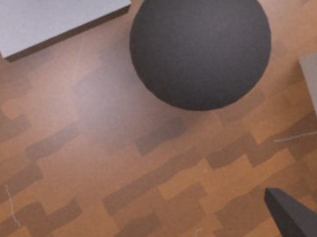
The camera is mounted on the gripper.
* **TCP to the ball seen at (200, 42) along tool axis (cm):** 5
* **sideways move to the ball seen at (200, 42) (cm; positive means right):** 4
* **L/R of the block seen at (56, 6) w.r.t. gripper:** left
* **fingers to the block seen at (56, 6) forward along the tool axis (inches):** 4
